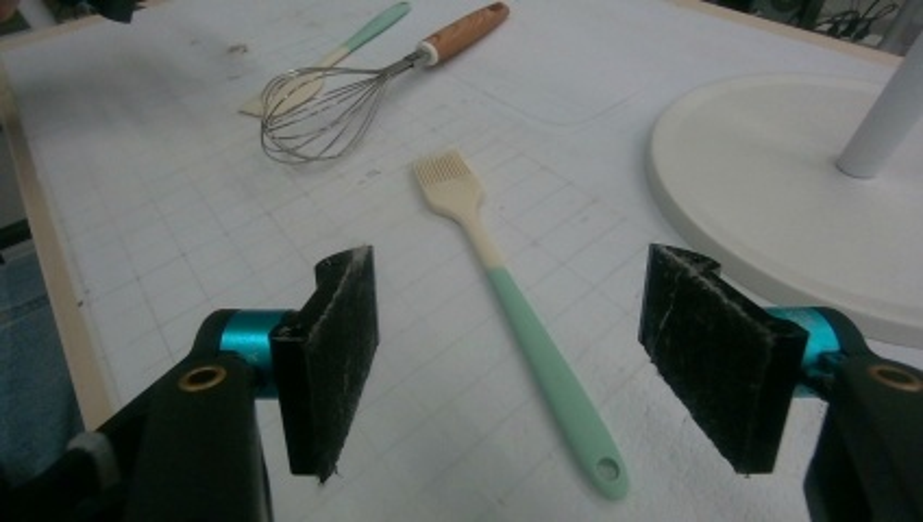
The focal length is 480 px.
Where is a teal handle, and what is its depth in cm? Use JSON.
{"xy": [582, 425], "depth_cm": 17.2}
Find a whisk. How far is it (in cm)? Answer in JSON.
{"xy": [312, 131], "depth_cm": 32.1}
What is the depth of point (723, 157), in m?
0.261
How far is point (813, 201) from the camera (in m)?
0.234
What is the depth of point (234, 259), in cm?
24.5
